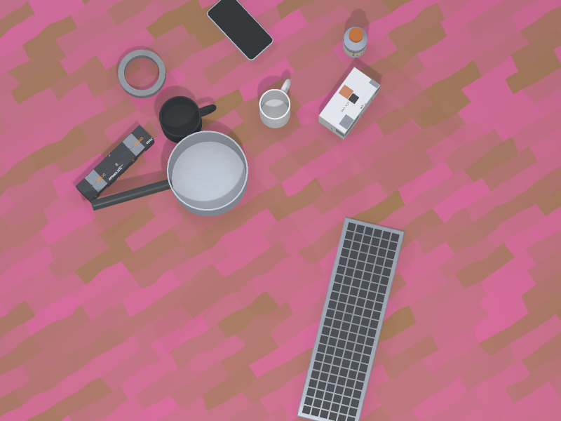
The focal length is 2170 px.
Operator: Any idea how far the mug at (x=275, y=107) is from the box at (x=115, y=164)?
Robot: About 1.2 feet.
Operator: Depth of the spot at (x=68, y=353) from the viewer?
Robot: About 15.0 feet.
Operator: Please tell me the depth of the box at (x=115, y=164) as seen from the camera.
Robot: About 15.1 feet.
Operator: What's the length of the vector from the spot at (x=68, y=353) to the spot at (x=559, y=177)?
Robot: About 3.6 feet.
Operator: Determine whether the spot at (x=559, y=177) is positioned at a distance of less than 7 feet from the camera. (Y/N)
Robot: N.
